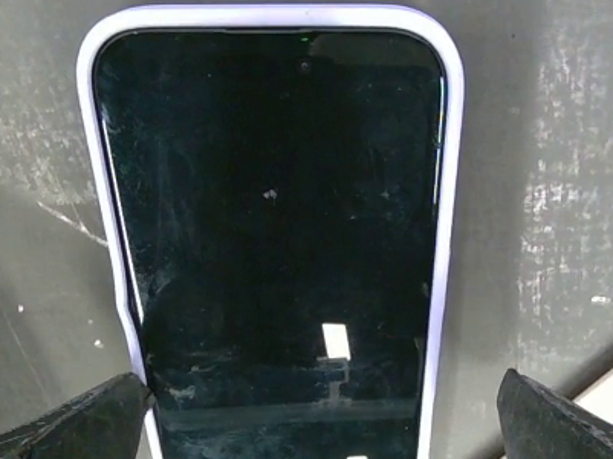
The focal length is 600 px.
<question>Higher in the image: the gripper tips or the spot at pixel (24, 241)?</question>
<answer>The spot at pixel (24, 241)</answer>
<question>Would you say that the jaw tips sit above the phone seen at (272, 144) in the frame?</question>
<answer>No</answer>
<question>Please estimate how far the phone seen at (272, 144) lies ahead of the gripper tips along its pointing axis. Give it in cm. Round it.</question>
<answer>2</answer>
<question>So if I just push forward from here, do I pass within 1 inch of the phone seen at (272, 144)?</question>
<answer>No</answer>
